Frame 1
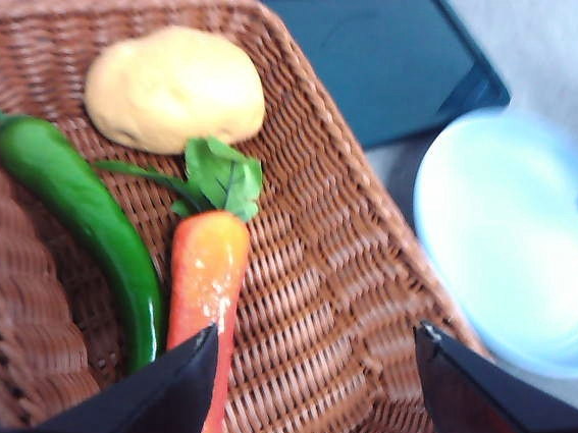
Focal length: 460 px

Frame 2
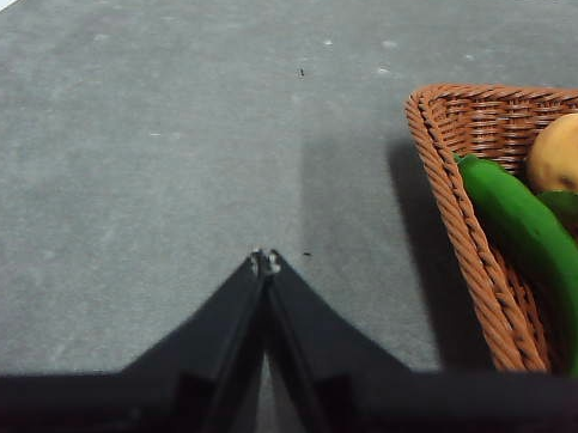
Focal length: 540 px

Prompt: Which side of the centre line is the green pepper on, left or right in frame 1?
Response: Left.

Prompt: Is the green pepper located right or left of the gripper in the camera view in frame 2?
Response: Right.

